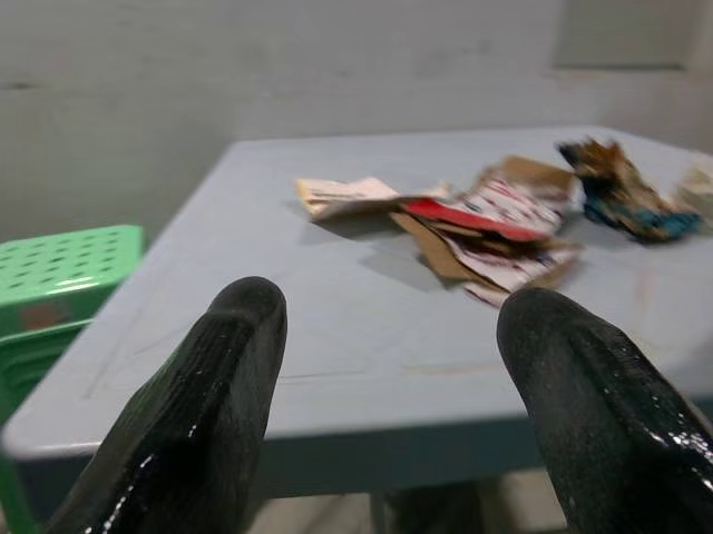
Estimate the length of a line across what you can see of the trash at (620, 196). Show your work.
Real size ≈ 12.0 cm
Edges: (562, 145), (669, 239)
Size in the image = √((669 - 562)² + (239 - 145)²) = 142 px
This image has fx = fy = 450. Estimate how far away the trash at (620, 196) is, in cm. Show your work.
Depth = focal length · real size / size in the image = 450 · 12.0 / 142 = 38.0 cm
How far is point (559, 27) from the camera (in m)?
0.870
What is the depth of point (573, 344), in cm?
7.5
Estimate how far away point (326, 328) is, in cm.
26.1
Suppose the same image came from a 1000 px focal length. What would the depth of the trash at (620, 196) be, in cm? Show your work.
Depth = focal length · real size / size in the image = 1000 · 12.0 / 142 = 84.5 cm
